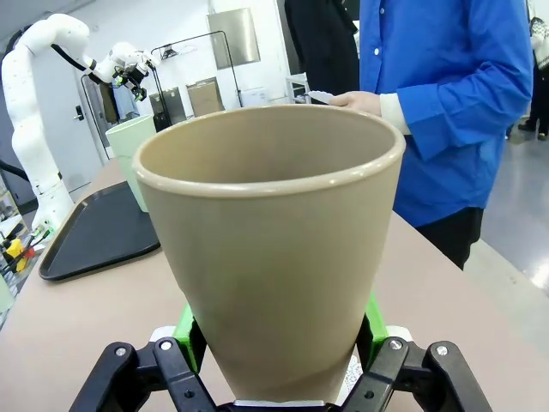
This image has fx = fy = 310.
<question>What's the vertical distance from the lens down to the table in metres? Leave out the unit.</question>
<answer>0.221</answer>
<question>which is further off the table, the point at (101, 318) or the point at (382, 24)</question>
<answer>point at (382, 24)</answer>
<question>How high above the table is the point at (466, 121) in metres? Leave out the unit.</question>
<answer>0.085</answer>
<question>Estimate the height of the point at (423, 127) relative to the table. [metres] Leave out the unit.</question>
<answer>0.073</answer>
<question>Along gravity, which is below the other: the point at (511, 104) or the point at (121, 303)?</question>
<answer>point at (121, 303)</answer>
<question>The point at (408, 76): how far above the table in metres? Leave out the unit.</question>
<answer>0.145</answer>
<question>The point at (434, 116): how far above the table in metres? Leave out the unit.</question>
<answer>0.091</answer>
